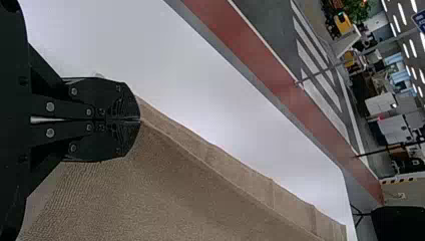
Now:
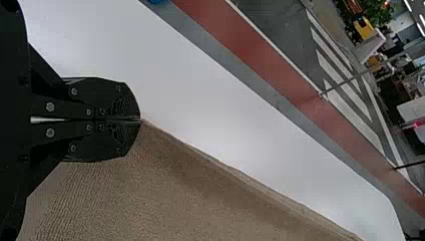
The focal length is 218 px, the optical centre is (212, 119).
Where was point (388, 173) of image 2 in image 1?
[351, 159]
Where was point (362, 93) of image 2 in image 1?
[335, 85]
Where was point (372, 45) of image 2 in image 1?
[348, 41]
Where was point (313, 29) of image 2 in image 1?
[295, 19]
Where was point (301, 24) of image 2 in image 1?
[284, 13]
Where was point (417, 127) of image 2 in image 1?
[380, 120]
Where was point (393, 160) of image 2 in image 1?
[356, 148]
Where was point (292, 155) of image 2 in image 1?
[257, 120]
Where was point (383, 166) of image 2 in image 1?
[347, 153]
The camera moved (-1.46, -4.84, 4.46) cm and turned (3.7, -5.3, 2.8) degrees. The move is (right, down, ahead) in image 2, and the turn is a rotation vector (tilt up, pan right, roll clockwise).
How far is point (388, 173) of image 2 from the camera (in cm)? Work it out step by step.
Match in image 1: (351, 159)
Lens distortion: small
With the camera's turn undone = (351, 159) rotated by (-3.7, 5.3, -2.8) degrees = (386, 169)
Parallax in y = 169 − 173 = -4 px, too small to triangulate
Estimated depth ≈ 413.7 cm
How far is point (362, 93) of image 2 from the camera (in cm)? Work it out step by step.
Match in image 1: (335, 85)
Lens distortion: small
With the camera's turn undone = (335, 85) rotated by (-3.7, 5.3, -2.8) degrees = (360, 91)
Parallax in x = 360 − 362 = -2 px, too small to triangulate
Estimated depth ≈ 557.9 cm
